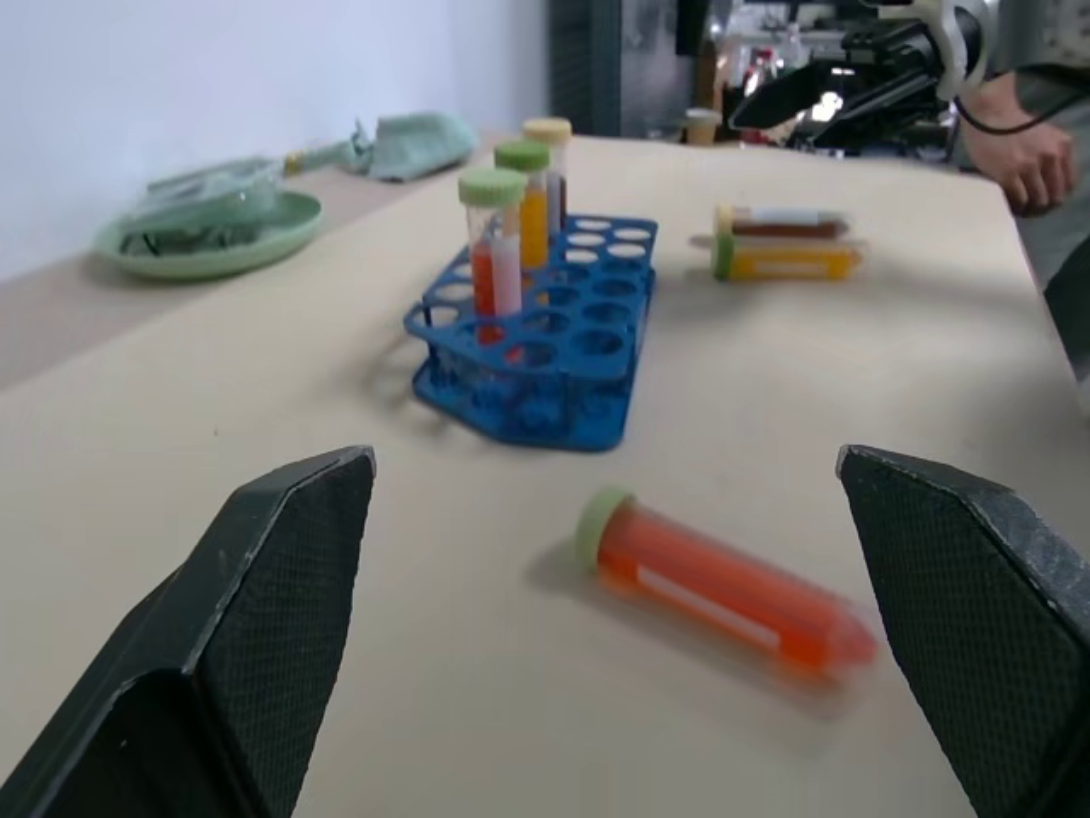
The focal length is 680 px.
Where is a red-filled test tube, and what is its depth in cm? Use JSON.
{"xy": [780, 614], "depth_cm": 22.6}
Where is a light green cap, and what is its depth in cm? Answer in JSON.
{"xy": [482, 186], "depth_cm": 33.7}
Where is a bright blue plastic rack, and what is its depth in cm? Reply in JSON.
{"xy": [535, 396], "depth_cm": 36.7}
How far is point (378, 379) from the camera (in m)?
0.423
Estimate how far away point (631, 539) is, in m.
0.253
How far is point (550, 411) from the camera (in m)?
0.360
